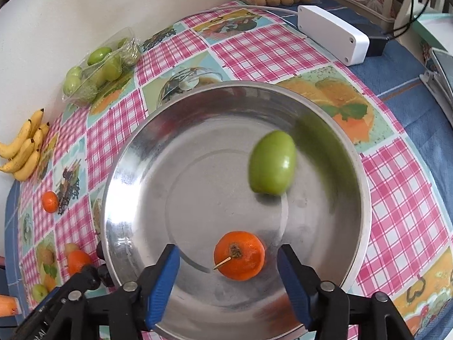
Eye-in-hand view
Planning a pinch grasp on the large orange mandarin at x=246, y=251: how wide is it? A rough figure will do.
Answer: 4 centimetres
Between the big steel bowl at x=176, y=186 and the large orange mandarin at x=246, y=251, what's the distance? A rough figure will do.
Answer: 10 centimetres
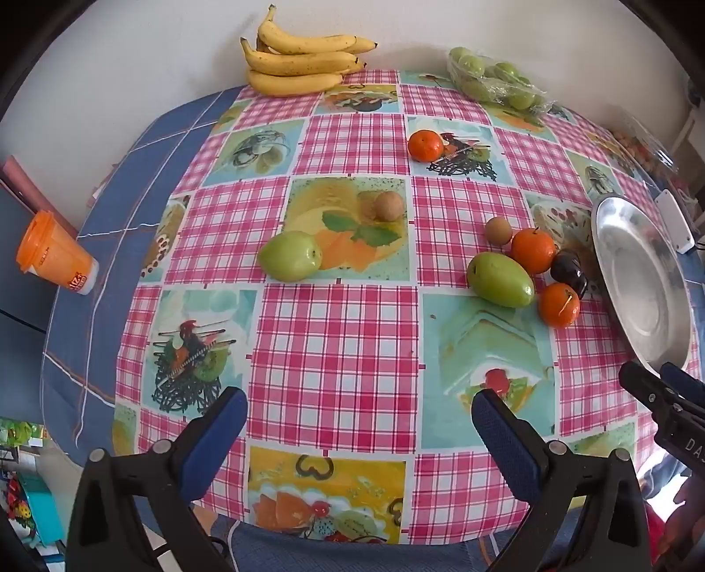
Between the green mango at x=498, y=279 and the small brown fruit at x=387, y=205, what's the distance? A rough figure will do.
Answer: 11 centimetres
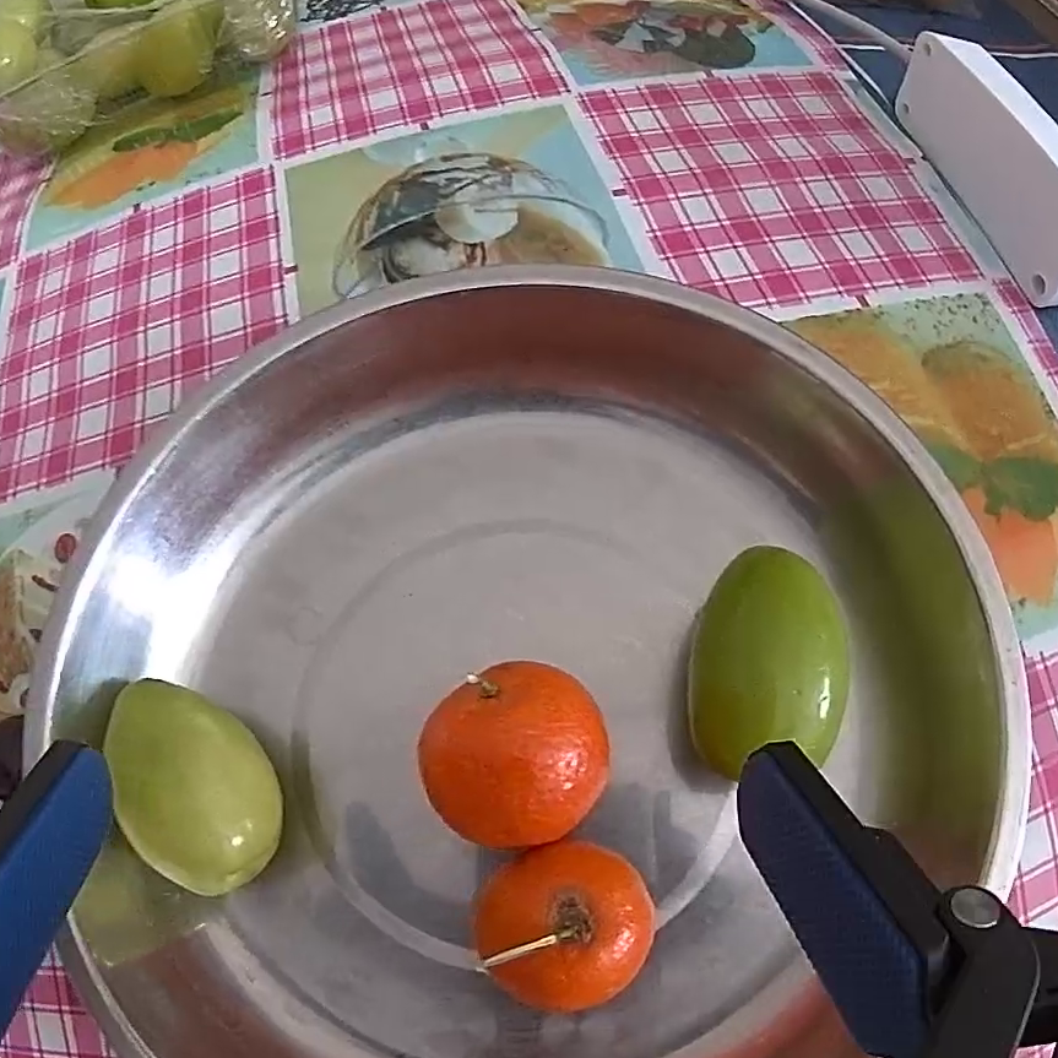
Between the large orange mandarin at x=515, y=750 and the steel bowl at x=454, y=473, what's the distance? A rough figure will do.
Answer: 9 centimetres
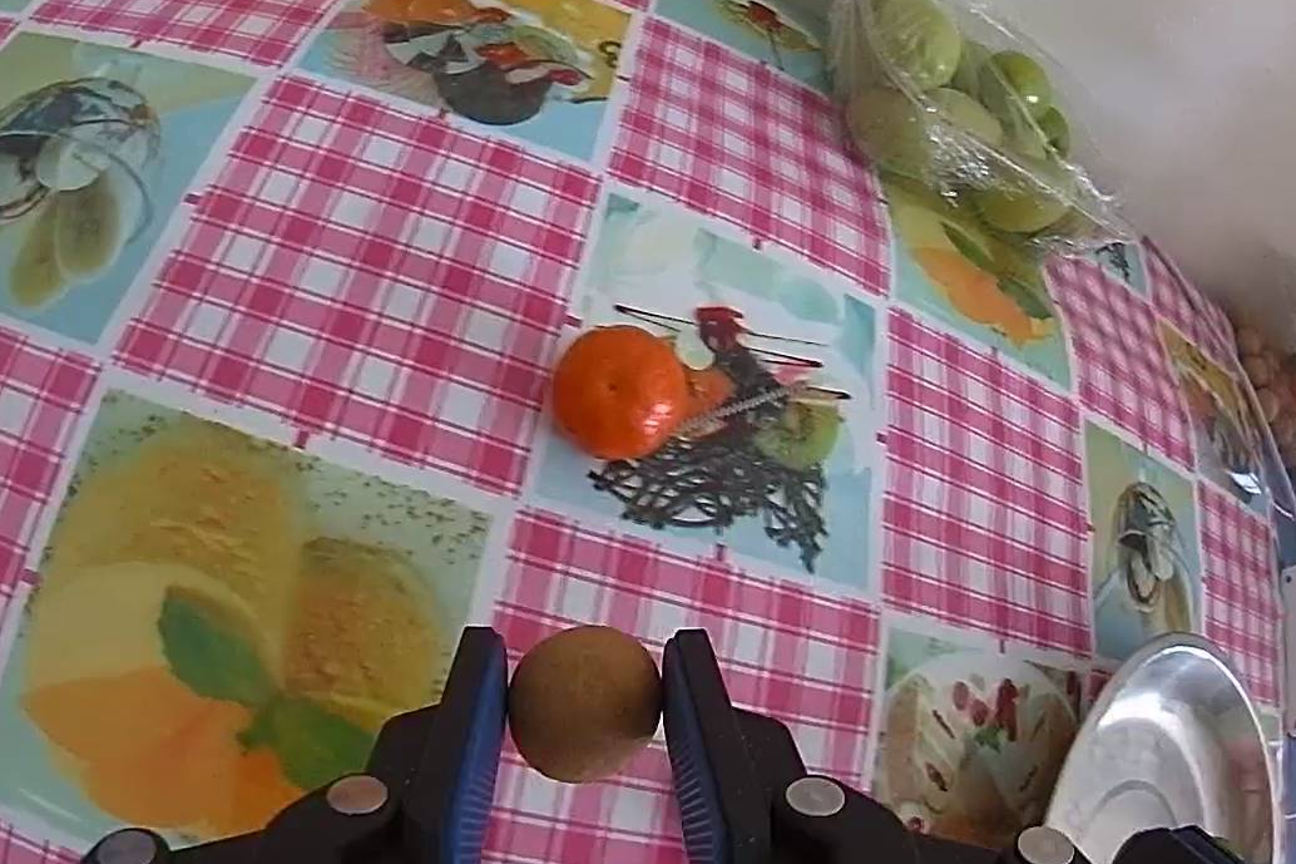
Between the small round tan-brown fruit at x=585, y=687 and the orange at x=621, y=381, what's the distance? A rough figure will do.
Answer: 11 centimetres
